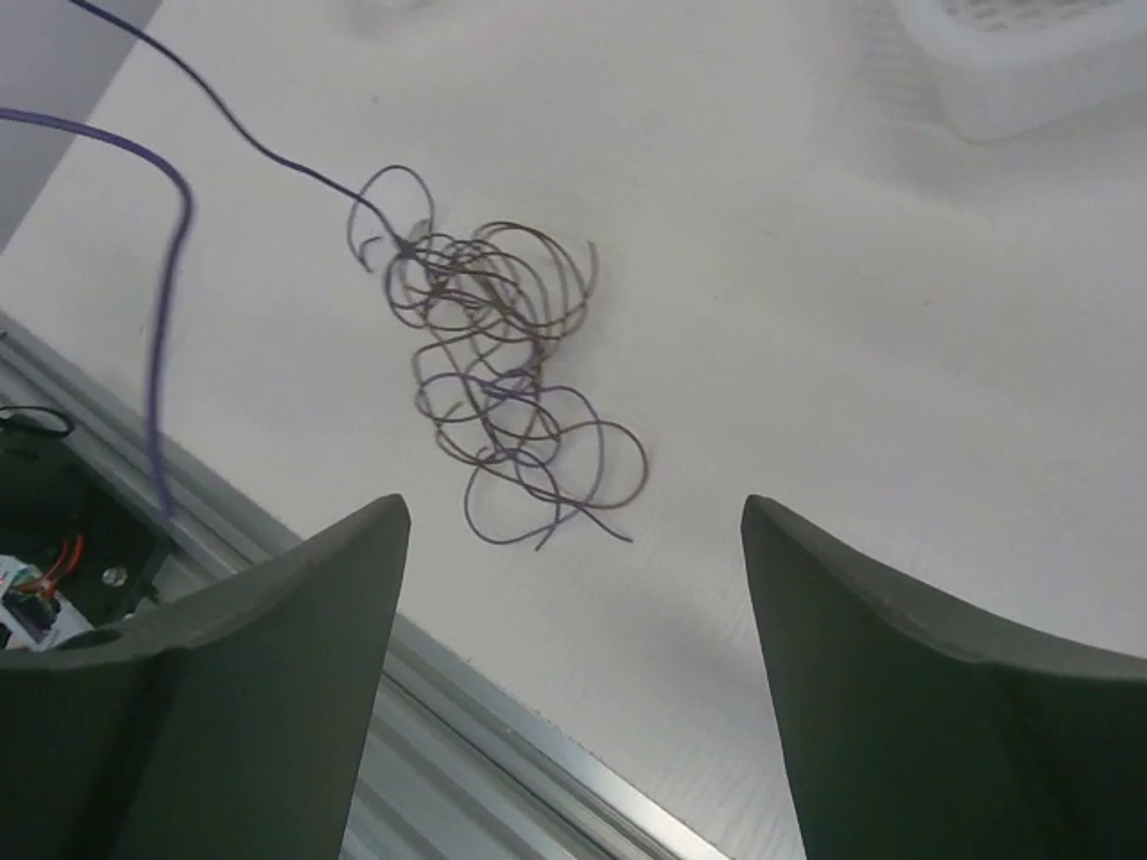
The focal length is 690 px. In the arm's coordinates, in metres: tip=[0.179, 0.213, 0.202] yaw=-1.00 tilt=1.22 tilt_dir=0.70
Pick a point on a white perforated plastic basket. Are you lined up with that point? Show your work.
White perforated plastic basket: pixel (1017, 63)
Where the gripper would land if lowered vertically: (714, 588)
Error right in the image ≈ 0.132 m
Error up in the image ≈ 0.165 m
Image right, in the arm's axes = (cos(yaw), sin(yaw)) = (cos(-1.00), sin(-1.00)) = (0.540, -0.841)
Image up, in the arm's axes = (-sin(yaw), cos(yaw)) = (0.841, 0.540)
Move = error right × image right + error up × image up = 0.132 × (0.540, -0.841) + 0.165 × (0.841, 0.540) = (0.210, -0.022) m
New position = tip + move = (0.179, 0.213) + (0.210, -0.022) = (0.389, 0.191) m
Length of the move = √(0.210² + (-0.022)²) = 0.211 m
Lined up (within 0.02 m)? 0.211 ≥ 0.02, so no
